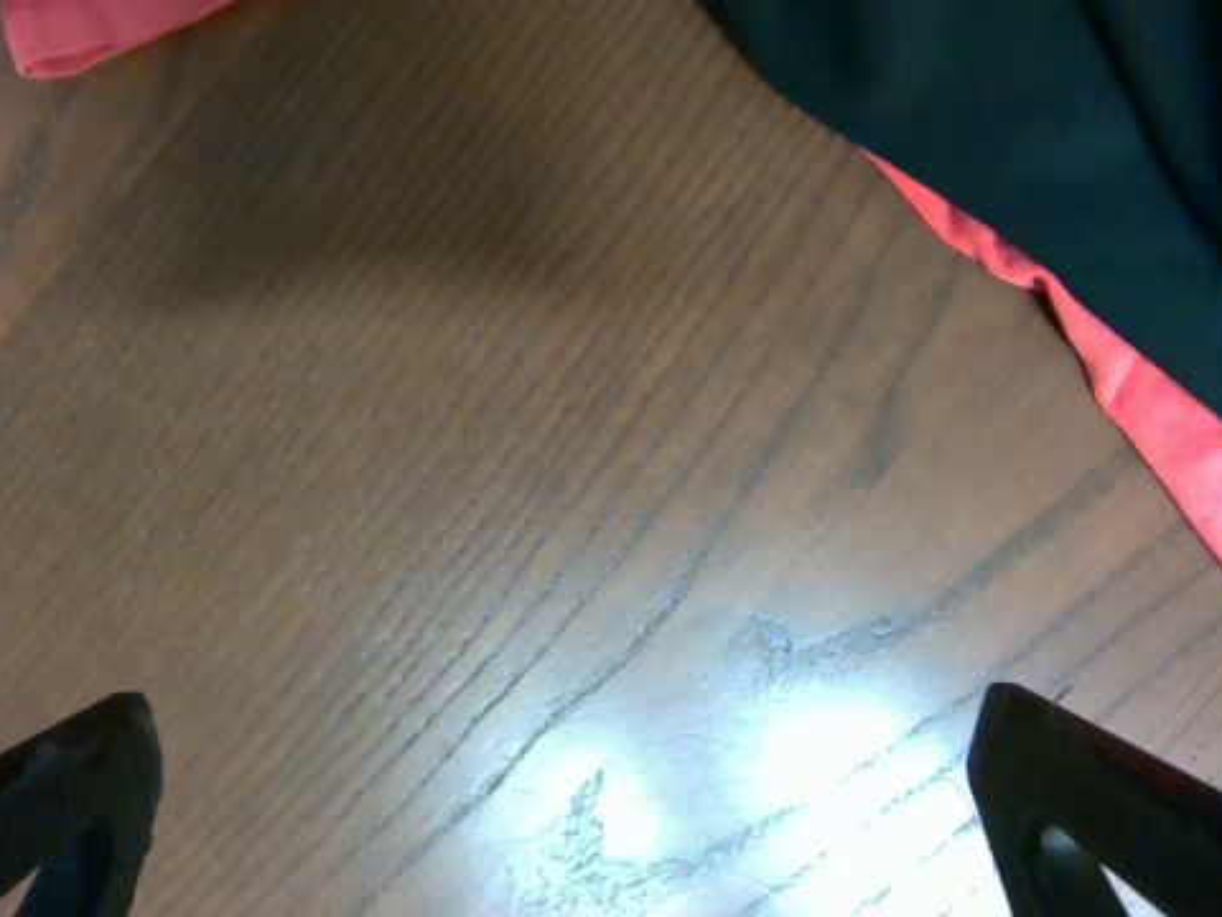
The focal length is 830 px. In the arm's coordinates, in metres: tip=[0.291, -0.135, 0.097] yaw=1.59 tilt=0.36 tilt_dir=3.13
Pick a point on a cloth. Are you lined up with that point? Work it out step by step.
Cloth: pixel (1144, 131)
Going straight down, the gripper lands at: (554, 567)
Error right in the picture ≈ 0.130 m
Error up in the picture ≈ 0.101 m
Picture right, in the arm's axes = (cos(yaw), sin(yaw)) = (cos(1.59), sin(1.59)) = (-0.019, 1.000)
Picture up, in the arm's axes = (-sin(yaw), cos(yaw)) = (-1.000, -0.019)
Move = error right · picture right + error up · picture up = 0.130 · (-0.019, 1.000) + 0.101 · (-1.000, -0.019) = (-0.103, 0.128) m
Goal = tip + move = (0.291, -0.135) + (-0.103, 0.128) = (0.188, -0.007) m
Length of the move = √((-0.103)² + 0.128²) = 0.164 m
Lined up (within 0.02 m)? 0.164 ≥ 0.02, so no
